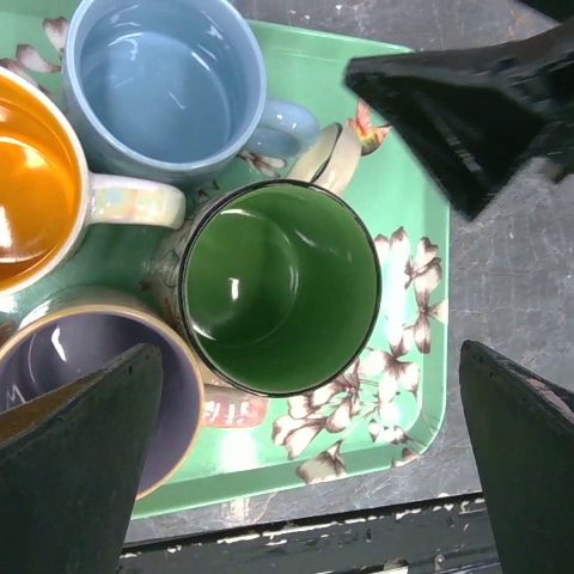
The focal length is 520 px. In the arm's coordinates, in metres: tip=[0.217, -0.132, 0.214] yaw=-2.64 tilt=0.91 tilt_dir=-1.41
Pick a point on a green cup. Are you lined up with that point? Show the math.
Green cup: pixel (269, 263)
Spot straight below the gripper: (190, 306)
Gap right in the image ~ 0.052 m
Gap up in the image ~ 0.026 m
Image right, in the arm's axes = (cos(yaw), sin(yaw)) = (cos(-2.64), sin(-2.64)) = (-0.877, -0.481)
Image up, in the arm's axes = (-sin(yaw), cos(yaw)) = (0.481, -0.877)
Move = gap right * image right + gap up * image up = 0.052 * (-0.877, -0.481) + 0.026 * (0.481, -0.877) = (-0.033, -0.048) m
Goal = tip + move = (0.217, -0.132) + (-0.033, -0.048) = (0.184, -0.180) m
Length of the move = sqrt((-0.033)**2 + (-0.048)**2) = 0.058 m
Lined up (within 0.02 m)? 0.058 >= 0.02, so no
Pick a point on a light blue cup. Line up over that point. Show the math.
Light blue cup: pixel (170, 107)
Spot straight below the gripper: (190, 306)
Gap right in the image ~ -0.011 m
Gap up in the image ~ 0.122 m
Image right, in the arm's axes = (cos(yaw), sin(yaw)) = (cos(-2.64), sin(-2.64)) = (-0.877, -0.481)
Image up, in the arm's axes = (-sin(yaw), cos(yaw)) = (0.481, -0.877)
Move = gap right * image right + gap up * image up = -0.011 * (-0.877, -0.481) + 0.122 * (0.481, -0.877) = (0.068, -0.102) m
Goal = tip + move = (0.217, -0.132) + (0.068, -0.102) = (0.285, -0.234) m
Length of the move = sqrt(0.068**2 + (-0.102)**2) = 0.123 m
Lined up before moving (within 0.02 m)? 0.123 >= 0.02, so no
